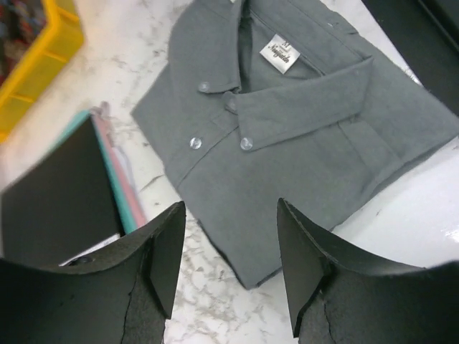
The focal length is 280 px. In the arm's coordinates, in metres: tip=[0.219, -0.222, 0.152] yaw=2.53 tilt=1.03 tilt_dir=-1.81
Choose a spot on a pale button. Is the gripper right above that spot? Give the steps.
Pale button: at (195, 142)
Where the gripper would land: (299, 199)
Offset right in the picture ≈ -0.109 m
Offset up in the picture ≈ 0.058 m
Picture right, in the arm's axes = (cos(yaw), sin(yaw)) = (cos(2.53), sin(2.53)) = (-0.819, 0.574)
Picture up, in the arm's axes = (-sin(yaw), cos(yaw)) = (-0.574, -0.819)
Move = offset right × picture right + offset up × picture up = -0.109 × (-0.819, 0.574) + 0.058 × (-0.574, -0.819) = (0.056, -0.110) m
Goal = tip + move = (0.219, -0.222) + (0.056, -0.110) = (0.275, -0.332) m
Distance to move = √(0.056² + (-0.110)²) = 0.123 m
Lined up (within 0.02 m)? 0.123 ≥ 0.02, so no
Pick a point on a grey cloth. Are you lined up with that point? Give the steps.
Grey cloth: at (333, 128)
Where the gripper would land: (299, 199)
Offset right in the picture ≈ 0.029 m
Offset up in the picture ≈ 0.060 m
Picture right, in the arm's axes = (cos(yaw), sin(yaw)) = (cos(2.53), sin(2.53)) = (-0.819, 0.574)
Picture up, in the arm's axes = (-sin(yaw), cos(yaw)) = (-0.574, -0.819)
Move = offset right × picture right + offset up × picture up = 0.029 × (-0.819, 0.574) + 0.060 × (-0.574, -0.819) = (-0.058, -0.032) m
Goal = tip + move = (0.219, -0.222) + (-0.058, -0.032) = (0.161, -0.254) m
Distance to move = √((-0.058)² + (-0.032)²) = 0.066 m
Lined up (within 0.02 m)? 0.066 ≥ 0.02, so no
